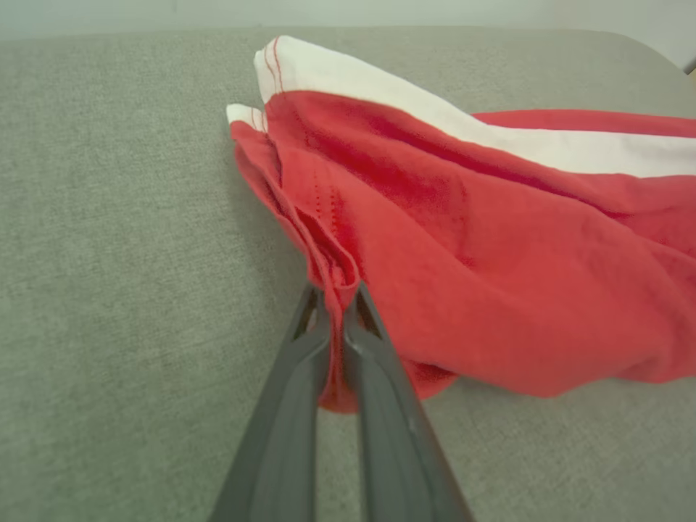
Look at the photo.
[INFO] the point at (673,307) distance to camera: 16.4 cm
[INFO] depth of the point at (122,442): 9.6 cm
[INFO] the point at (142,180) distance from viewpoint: 14.5 cm
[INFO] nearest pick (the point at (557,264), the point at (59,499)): the point at (59,499)
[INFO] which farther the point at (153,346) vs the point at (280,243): the point at (280,243)
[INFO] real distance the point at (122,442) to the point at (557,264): 18.1 cm
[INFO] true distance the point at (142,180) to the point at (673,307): 24.2 cm
